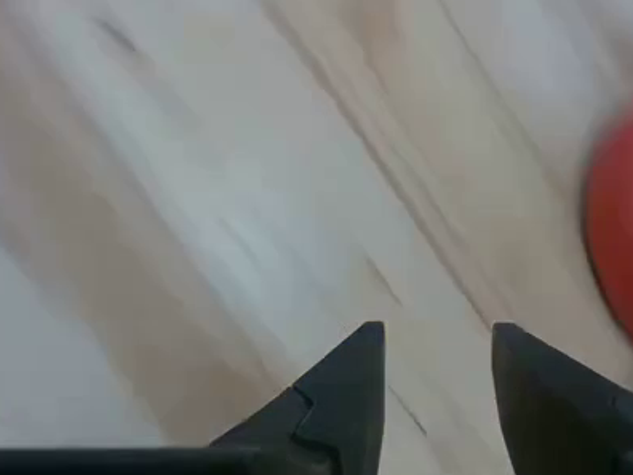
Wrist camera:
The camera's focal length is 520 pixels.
Prompt: please estimate depth for pixel (491, 250)
No need to be exact.
Response: 8 inches

Prompt: Any idea how far pixel (491, 250) is from pixel (421, 21)? No need to be exact.
Response: 4 inches

Prompt: Along the viewing direction, how far away is pixel (85, 232)? No need to be exact.
Response: 7 inches

Prompt: Of the two, pixel (421, 21) and pixel (262, 296), which one is farther back?
Response: Pixel (421, 21)

Prompt: Any idea how far pixel (85, 232) is from pixel (262, 296)? No need to be exact.
Response: 2 inches

Prompt: I want to know how far pixel (544, 109) is from the camera. No need to be exact.
Response: 9 inches

Prompt: How far does the camera sit from pixel (358, 253)? No need to be exact.
Response: 8 inches

